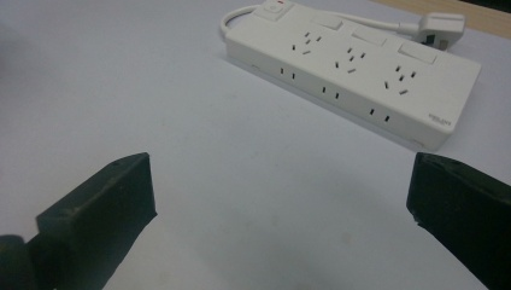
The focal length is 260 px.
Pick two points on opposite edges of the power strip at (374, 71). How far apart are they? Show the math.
True span ≈ 21.1 cm
Opposite edges: (246, 15), (461, 110)
Span in pixels = sqrt((461 - 246)^2 + (110 - 15)^2) = 235 px
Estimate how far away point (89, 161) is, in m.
0.22
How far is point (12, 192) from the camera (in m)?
0.20
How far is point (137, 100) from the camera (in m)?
0.25
